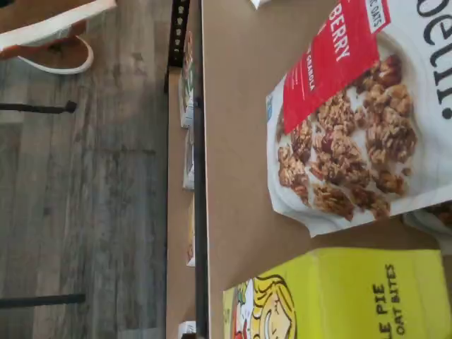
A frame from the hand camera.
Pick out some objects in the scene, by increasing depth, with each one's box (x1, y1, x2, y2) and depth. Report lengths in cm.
1. yellow oat bites box: [223, 249, 452, 339], 14.0 cm
2. granola bag: [267, 0, 452, 236], 21.7 cm
3. small white box: [183, 126, 194, 190], 89.9 cm
4. brown shoe: [0, 0, 116, 59], 95.9 cm
5. brown shoe: [18, 37, 93, 75], 108.5 cm

